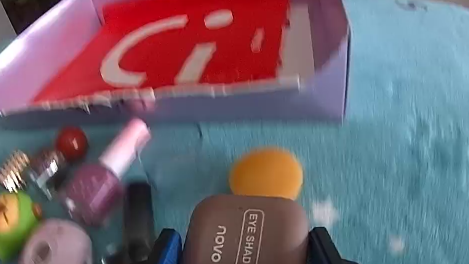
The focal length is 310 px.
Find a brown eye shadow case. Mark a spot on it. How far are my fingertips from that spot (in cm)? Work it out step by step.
Where the fingertips would meet: pixel (244, 242), depth ≈ 12.9 cm
Brown eye shadow case: pixel (245, 247), depth ≈ 10.7 cm
Ahead = object depth − fingertip depth = 10.7 − 12.9 = -2.2 cm
Right of the fingertips ≈ 0.0 cm
Down from the fingertips ≈ -0.4 cm
Straight-line distance = √(ahead² + right² + down²) = √((-2.2)² + 0.0² + (-0.4)²) = 2.2 cm
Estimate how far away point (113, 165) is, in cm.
17.9
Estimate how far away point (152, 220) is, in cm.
15.3
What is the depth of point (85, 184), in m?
0.165
